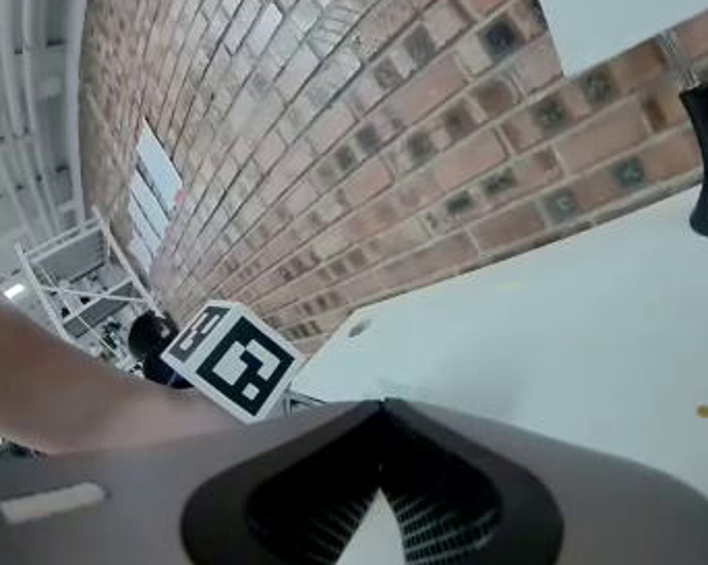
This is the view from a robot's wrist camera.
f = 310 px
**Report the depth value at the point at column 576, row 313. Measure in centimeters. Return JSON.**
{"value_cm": 26.1}

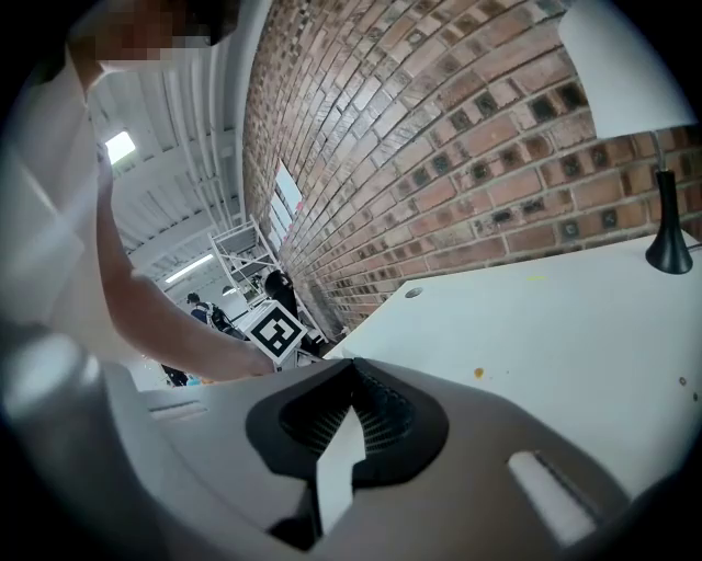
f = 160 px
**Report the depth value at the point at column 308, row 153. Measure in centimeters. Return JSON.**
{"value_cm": 63.8}

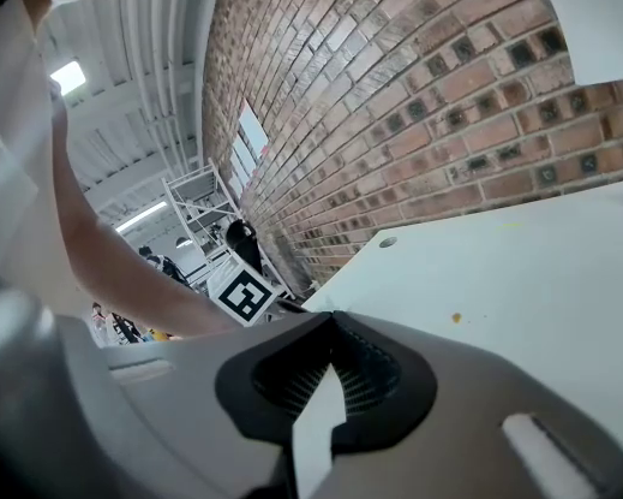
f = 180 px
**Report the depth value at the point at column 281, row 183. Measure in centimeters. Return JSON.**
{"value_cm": 98.9}

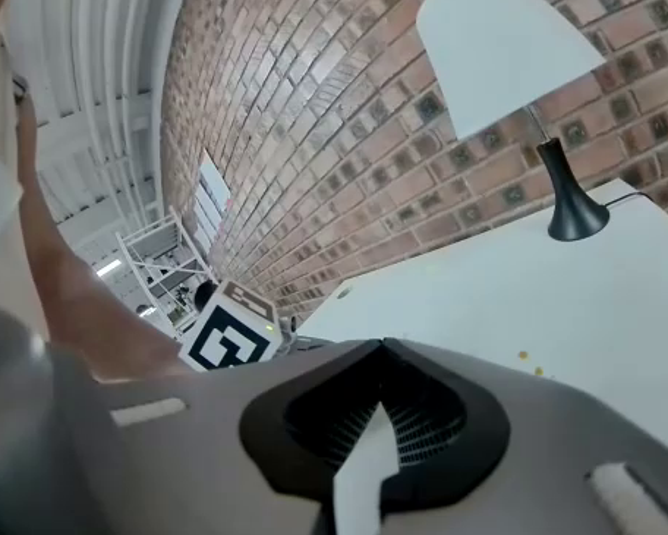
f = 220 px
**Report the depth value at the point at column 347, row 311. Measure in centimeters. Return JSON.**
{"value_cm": 54.6}

